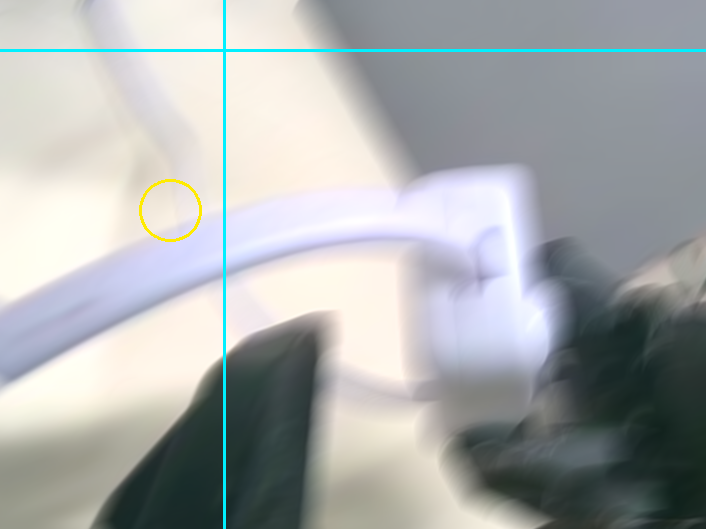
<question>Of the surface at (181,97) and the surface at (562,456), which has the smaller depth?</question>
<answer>The surface at (562,456)</answer>
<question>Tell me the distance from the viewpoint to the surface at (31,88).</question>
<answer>279 millimetres</answer>
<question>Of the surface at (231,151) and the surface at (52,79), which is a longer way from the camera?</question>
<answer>The surface at (231,151)</answer>
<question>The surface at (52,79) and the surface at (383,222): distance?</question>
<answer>254 millimetres</answer>
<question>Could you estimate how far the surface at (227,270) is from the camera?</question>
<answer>69 millimetres</answer>
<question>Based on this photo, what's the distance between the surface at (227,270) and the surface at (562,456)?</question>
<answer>70 millimetres</answer>
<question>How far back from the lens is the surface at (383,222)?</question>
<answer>79 millimetres</answer>
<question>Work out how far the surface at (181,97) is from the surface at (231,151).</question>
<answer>36 millimetres</answer>
